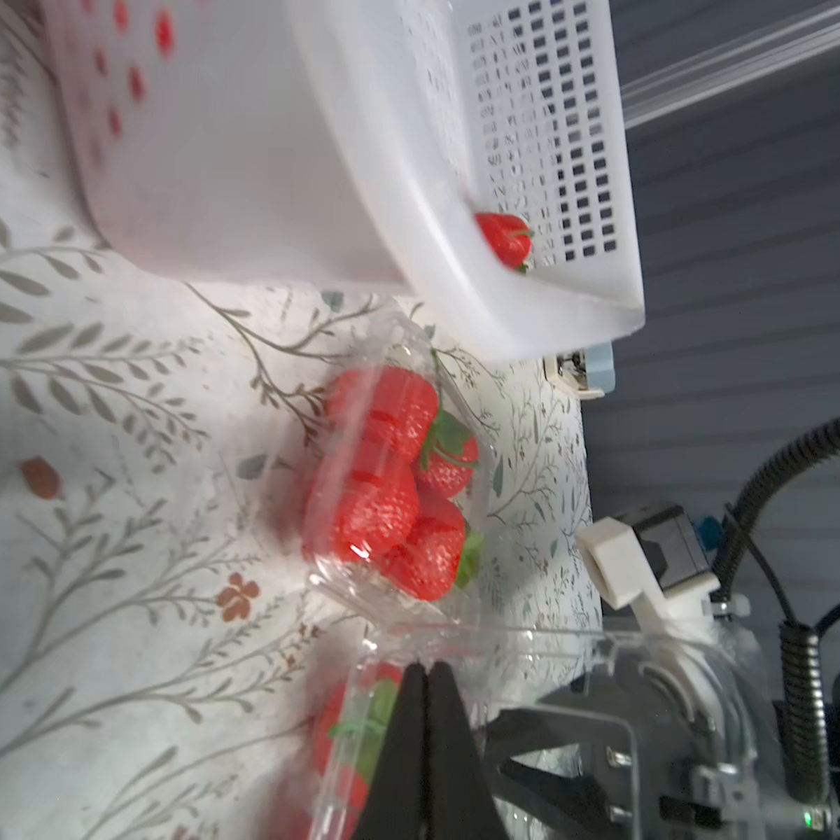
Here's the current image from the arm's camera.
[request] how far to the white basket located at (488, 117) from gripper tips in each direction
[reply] Right 4.7 cm / up 11.7 cm / forward 33.6 cm.
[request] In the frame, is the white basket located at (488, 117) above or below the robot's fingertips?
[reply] Above.
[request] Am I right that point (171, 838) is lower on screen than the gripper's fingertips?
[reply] Yes.
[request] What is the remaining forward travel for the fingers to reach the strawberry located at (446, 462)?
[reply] Approximately 10.5 cm.
